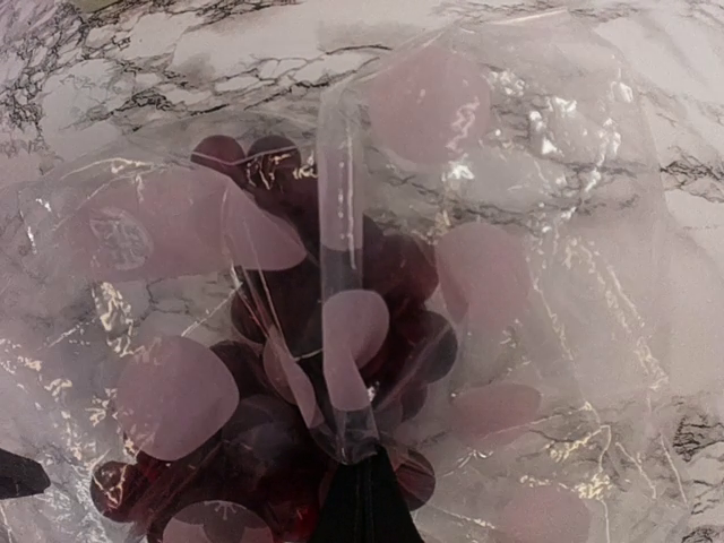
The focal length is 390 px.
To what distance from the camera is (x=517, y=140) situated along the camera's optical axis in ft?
0.468

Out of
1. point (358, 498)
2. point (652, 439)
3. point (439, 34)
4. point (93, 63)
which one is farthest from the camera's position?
point (93, 63)

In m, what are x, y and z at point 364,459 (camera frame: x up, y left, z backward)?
(-0.044, -0.003, -0.083)

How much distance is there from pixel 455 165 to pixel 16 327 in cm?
24.5

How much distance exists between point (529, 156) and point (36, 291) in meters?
0.255

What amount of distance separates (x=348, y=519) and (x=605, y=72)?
201 mm

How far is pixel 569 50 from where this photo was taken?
0.147 m

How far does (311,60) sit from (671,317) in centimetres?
19.7

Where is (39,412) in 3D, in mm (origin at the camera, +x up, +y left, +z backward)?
(-79, 173, -156)

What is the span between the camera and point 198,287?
0.153 m

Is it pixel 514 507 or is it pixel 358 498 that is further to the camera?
pixel 514 507

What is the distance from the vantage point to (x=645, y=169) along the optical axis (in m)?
0.133

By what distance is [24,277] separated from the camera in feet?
0.560

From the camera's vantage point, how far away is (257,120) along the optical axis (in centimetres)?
16.7

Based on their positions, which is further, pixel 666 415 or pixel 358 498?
pixel 666 415

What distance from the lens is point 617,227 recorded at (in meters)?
0.132

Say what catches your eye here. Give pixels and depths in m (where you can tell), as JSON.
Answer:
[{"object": "bag", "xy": [543, 226], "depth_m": 0.136}, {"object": "grapes", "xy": [396, 283]}]

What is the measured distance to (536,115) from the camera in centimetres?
14.4
